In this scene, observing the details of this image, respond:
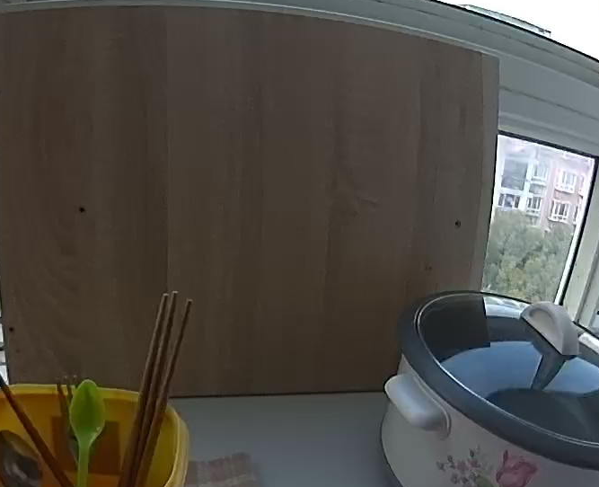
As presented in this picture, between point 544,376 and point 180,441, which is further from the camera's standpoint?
point 544,376

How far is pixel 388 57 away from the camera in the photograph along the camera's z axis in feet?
1.881

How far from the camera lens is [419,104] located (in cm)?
59.4

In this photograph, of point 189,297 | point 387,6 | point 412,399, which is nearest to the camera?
point 412,399

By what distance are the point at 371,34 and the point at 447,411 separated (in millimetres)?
381

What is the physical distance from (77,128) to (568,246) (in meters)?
0.801

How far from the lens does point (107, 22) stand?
48.0cm

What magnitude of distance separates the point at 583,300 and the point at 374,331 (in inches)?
19.63

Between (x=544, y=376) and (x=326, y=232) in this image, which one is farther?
(x=326, y=232)

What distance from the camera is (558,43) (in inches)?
29.72

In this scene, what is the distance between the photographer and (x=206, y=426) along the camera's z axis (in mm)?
536

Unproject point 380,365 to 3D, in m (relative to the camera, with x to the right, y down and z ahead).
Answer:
(0.098, 0.138, 0.642)

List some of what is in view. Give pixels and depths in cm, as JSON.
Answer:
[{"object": "flowered rice cooker", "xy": [515, 428], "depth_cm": 36.4}, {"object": "wooden board", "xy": [237, 203], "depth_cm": 55.2}, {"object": "green plastic spoon", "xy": [83, 428], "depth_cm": 32.3}, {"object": "metal spoon", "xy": [15, 468], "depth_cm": 31.8}]

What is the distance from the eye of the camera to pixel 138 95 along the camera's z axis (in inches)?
19.80

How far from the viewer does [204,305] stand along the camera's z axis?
0.561 meters

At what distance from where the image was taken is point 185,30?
0.505m

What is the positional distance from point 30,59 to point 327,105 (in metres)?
0.291

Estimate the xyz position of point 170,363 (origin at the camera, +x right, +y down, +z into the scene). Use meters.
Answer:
(-0.083, 0.077, 0.342)
